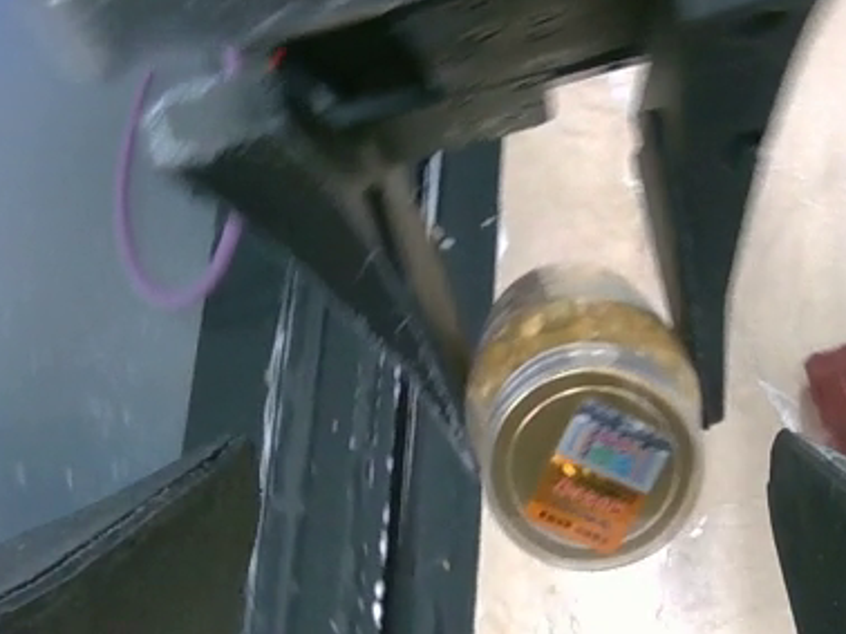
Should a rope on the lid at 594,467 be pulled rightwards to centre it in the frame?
no
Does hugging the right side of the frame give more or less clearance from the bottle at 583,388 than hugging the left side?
less
